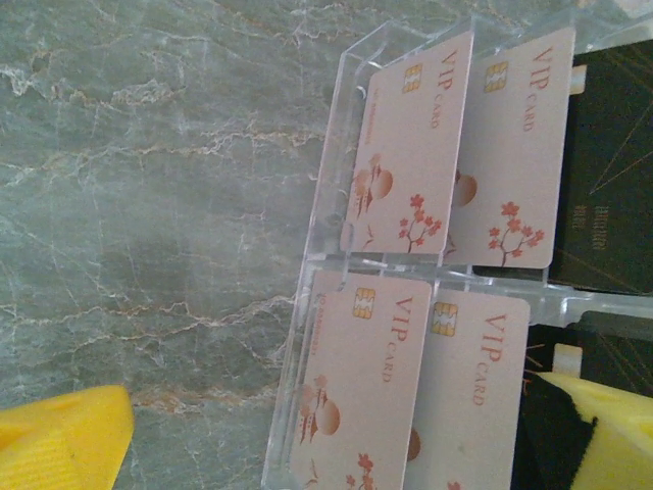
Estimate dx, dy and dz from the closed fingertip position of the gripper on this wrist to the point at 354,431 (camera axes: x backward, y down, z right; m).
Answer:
(-0.052, 0.033, 0.011)

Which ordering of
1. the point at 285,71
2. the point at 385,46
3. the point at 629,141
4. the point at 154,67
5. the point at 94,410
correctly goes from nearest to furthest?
the point at 94,410
the point at 629,141
the point at 154,67
the point at 285,71
the point at 385,46

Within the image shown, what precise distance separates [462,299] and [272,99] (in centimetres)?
11.4

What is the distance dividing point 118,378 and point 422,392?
0.362 ft

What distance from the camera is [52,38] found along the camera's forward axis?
143mm

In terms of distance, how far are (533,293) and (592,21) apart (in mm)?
235

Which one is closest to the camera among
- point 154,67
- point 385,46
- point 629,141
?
point 629,141

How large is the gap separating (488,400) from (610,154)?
91 millimetres

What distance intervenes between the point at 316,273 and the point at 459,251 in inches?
2.40

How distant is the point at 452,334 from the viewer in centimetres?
14.2

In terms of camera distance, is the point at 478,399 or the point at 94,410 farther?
the point at 478,399

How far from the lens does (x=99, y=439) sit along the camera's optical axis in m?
0.083

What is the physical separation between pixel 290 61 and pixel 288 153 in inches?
1.64

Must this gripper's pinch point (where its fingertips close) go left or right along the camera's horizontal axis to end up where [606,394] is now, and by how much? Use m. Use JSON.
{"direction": "right", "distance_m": 0.054}

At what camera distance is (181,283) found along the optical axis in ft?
0.511

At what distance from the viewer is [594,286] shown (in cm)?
12.7

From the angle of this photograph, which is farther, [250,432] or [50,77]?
[250,432]

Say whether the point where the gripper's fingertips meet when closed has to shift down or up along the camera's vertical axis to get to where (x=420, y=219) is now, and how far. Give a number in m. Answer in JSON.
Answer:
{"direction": "up", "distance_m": 0.044}

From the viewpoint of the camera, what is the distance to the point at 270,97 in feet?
0.569

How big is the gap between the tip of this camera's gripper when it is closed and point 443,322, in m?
0.067

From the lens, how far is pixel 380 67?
196 mm

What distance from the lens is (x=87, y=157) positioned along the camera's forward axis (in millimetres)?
145

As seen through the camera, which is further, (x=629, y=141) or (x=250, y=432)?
(x=250, y=432)

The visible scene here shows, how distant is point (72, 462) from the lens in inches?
2.93

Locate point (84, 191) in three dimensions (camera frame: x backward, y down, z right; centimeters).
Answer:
(-14.4, -2.0, -8.6)

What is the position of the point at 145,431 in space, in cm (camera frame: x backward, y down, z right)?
(-14.8, 6.9, -6.6)

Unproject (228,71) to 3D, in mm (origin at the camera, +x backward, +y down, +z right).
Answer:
(-167, -73, -39)
